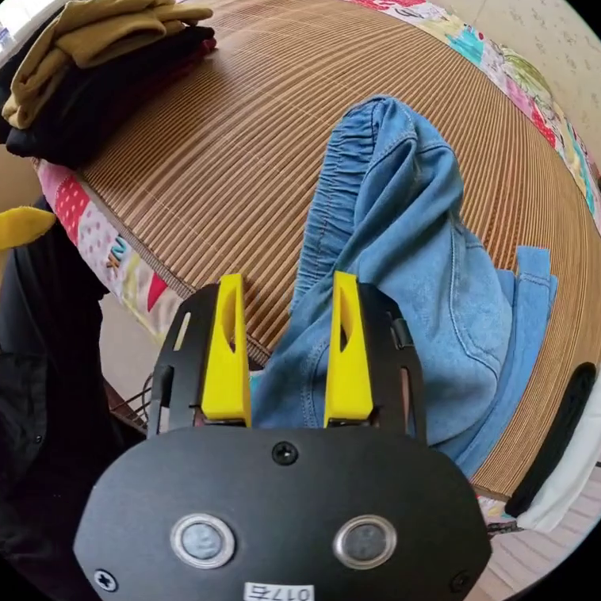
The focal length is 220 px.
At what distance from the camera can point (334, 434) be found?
0.168ft

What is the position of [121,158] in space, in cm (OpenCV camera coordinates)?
(-19.9, -15.6, 16.6)

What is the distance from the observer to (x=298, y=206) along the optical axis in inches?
6.58

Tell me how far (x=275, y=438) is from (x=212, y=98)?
316mm

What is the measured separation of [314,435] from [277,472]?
0.042 ft

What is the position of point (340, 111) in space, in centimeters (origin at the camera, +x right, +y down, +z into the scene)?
(4.5, -19.4, 17.8)

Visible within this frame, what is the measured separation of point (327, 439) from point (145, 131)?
31.8 centimetres

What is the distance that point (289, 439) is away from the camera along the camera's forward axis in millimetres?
50

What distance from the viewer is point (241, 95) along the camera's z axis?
186mm

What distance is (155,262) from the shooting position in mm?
151

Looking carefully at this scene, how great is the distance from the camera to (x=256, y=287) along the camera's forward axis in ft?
0.544

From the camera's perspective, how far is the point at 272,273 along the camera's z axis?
0.545ft

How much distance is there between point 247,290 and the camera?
165 millimetres

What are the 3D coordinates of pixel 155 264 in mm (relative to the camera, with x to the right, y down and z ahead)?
(-114, -27, 151)

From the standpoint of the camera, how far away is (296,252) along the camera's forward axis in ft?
0.549

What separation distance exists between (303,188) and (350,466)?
7.01 inches
